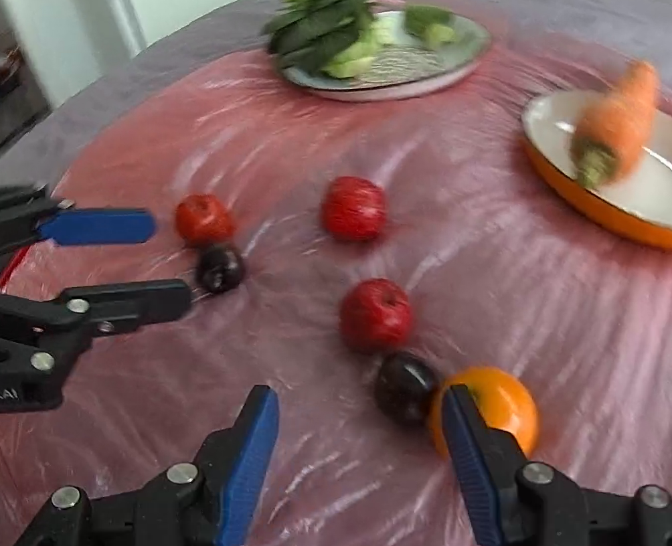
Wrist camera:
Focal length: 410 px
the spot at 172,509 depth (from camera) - 2.5 in
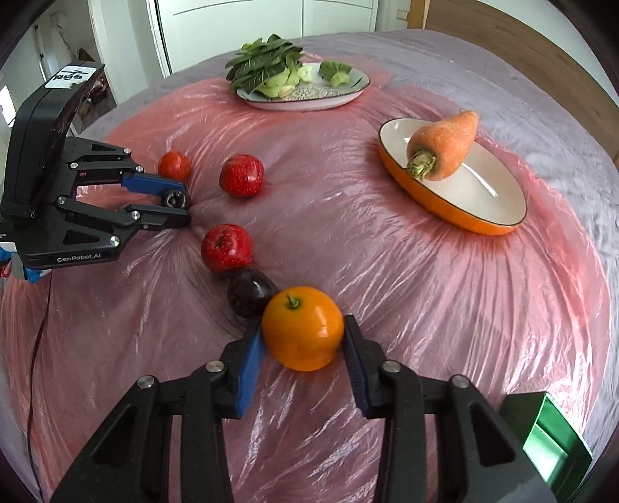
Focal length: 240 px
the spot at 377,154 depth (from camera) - 8.0 in
